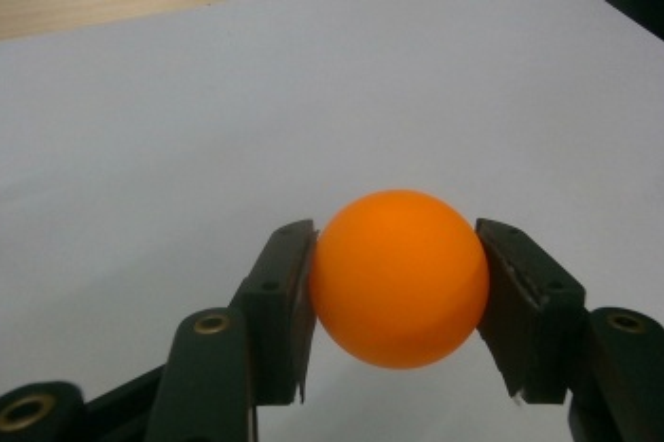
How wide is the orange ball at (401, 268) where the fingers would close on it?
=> 0.035 meters
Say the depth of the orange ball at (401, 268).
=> 0.069 meters
